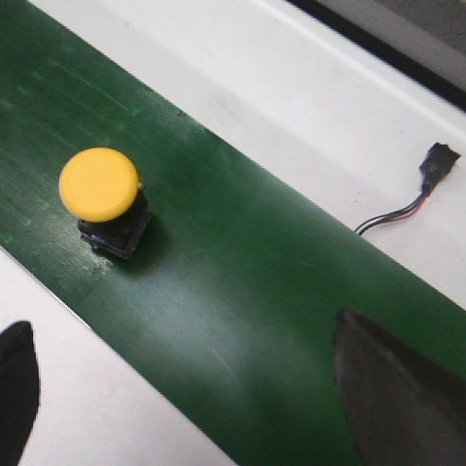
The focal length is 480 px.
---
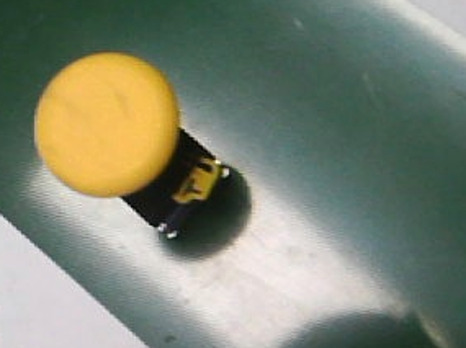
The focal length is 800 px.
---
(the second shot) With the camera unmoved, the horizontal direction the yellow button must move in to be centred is right.
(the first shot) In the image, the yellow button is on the left.
